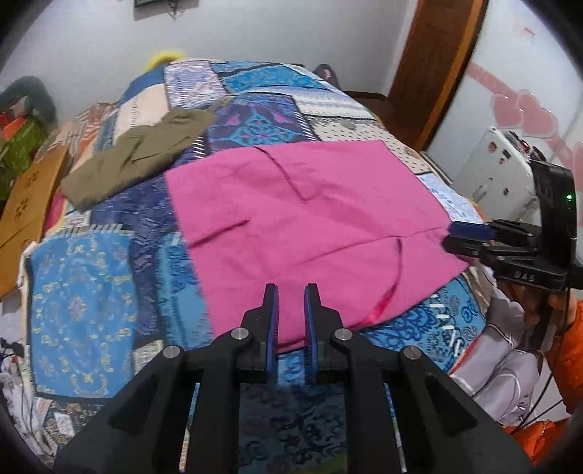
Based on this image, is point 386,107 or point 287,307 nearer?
point 287,307

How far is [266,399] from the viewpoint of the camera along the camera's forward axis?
101mm

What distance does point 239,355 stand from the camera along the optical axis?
65 millimetres

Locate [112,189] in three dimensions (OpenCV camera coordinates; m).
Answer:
(-0.296, -0.076, 0.273)

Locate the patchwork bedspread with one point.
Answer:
[84,306]

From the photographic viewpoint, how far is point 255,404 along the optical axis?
3.89 inches

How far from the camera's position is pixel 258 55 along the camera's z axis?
1.245 metres

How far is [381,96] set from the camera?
6.653 ft

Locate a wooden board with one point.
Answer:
[26, 197]

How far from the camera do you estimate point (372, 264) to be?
0.142 meters

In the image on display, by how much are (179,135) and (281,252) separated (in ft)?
1.192

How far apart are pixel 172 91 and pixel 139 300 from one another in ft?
2.003

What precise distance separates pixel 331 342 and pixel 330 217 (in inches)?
5.07

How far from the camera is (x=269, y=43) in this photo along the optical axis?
1.183 meters

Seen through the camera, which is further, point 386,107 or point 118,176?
point 386,107

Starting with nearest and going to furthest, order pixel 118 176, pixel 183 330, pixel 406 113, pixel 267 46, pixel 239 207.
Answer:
pixel 183 330
pixel 239 207
pixel 118 176
pixel 267 46
pixel 406 113

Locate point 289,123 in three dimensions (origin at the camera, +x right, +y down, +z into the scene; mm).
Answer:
(-6, -212, 388)

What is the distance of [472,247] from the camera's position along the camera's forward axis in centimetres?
15.8

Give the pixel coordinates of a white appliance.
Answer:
(499, 168)

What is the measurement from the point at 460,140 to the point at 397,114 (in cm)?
113.8
